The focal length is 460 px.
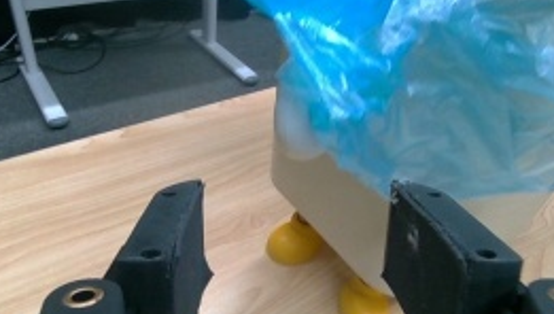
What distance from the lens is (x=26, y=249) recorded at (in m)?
0.334

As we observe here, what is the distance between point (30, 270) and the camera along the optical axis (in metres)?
0.321

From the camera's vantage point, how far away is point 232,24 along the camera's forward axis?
2.291 m

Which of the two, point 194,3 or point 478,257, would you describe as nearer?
point 478,257

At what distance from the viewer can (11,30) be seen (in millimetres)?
1718

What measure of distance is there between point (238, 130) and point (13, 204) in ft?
0.745

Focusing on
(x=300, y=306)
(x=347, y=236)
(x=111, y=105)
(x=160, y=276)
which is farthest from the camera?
(x=111, y=105)

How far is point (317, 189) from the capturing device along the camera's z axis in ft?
0.931

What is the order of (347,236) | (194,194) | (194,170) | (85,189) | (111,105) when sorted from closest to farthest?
(194,194)
(347,236)
(85,189)
(194,170)
(111,105)

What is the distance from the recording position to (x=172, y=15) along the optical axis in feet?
7.196

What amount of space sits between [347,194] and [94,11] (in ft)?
6.699

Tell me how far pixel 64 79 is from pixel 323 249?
63.16 inches

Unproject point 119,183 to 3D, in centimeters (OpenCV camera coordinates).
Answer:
(-14.1, 2.4, 40.5)

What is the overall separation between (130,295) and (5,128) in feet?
5.262

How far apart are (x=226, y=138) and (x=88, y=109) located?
1.248 meters

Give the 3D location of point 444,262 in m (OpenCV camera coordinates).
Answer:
(0.028, 0.018, 0.079)

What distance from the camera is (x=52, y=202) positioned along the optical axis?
0.375 meters

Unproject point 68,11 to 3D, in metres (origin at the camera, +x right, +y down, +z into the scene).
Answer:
(-0.879, -0.611, 1.943)

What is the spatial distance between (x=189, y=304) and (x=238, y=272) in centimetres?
27.1

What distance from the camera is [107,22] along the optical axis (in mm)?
2059

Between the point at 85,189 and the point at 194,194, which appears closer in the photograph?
the point at 194,194

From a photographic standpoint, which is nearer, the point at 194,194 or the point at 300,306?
the point at 194,194

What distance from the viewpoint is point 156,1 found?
211.4cm
